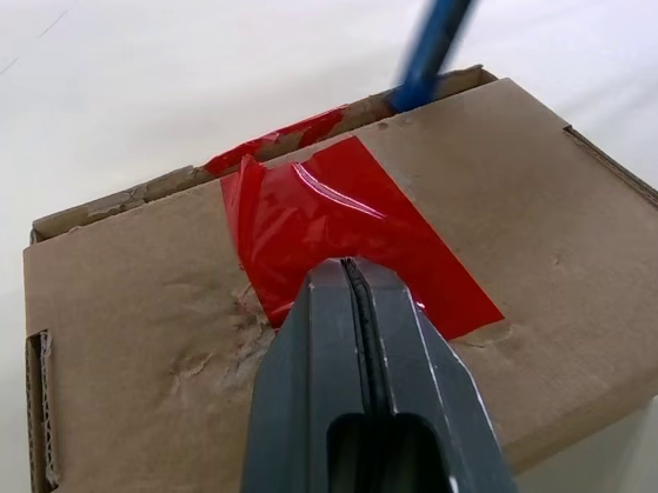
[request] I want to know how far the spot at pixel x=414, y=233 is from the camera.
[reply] Around 11.6 centimeters
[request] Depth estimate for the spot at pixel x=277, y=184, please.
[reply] Around 12.5 centimeters
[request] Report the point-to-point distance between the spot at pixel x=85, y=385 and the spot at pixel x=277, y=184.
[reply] Around 6.7 centimeters
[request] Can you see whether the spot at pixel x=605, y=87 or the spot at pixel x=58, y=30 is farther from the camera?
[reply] The spot at pixel x=58, y=30
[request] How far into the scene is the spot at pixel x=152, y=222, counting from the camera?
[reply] Around 12.2 centimeters
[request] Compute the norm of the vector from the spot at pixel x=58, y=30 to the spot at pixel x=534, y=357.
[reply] Around 38.5 centimeters
